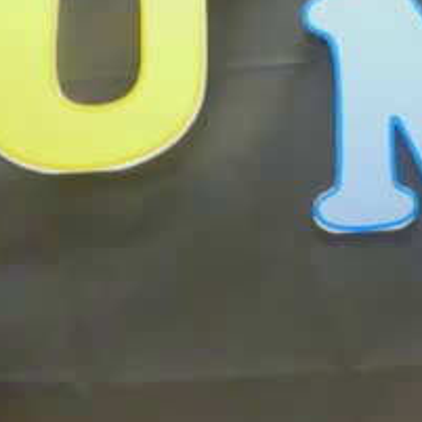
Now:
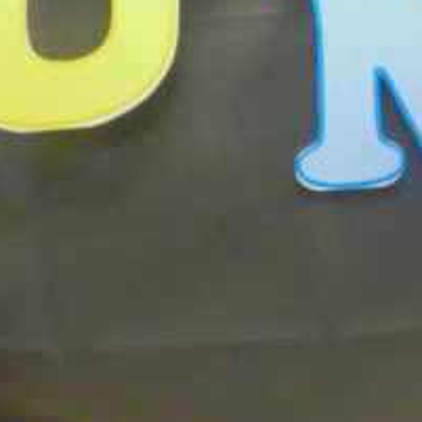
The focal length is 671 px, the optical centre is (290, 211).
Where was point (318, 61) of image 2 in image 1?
[336, 111]
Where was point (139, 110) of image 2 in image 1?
[166, 155]
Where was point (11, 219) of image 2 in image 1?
[37, 255]
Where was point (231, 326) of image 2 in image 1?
[251, 359]
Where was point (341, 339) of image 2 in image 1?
[355, 371]
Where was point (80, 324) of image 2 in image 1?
[103, 357]
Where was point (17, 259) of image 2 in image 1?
[42, 294]
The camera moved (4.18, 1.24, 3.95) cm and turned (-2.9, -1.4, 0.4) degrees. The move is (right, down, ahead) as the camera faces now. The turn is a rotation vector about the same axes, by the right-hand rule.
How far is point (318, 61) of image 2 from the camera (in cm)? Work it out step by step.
Same point in image 1: (336, 111)
Lens distortion: too large to triangulate
Depth ≈ 70.7 cm
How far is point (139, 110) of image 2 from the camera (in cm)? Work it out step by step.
Same point in image 1: (166, 155)
Lens distortion: too large to triangulate
Depth ≈ 71.8 cm
